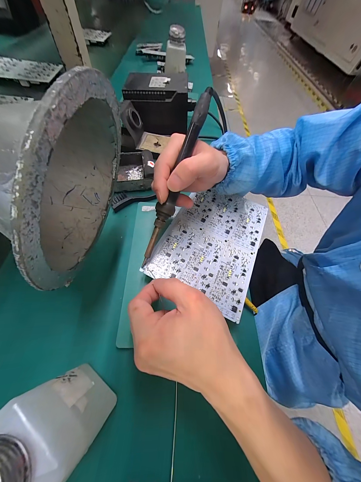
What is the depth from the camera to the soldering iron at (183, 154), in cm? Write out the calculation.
Edges: (204, 92), (145, 265)
Actual span across the view ≈ 20.8 cm
Span in pixels = √((204 - 145)² + (265 - 92)²) = 183 px
Focal length ≈ 160 px
Distance from the camera = focal length × actual span / span in pixels = 160 × 20.8 / 183 = 18.2 cm
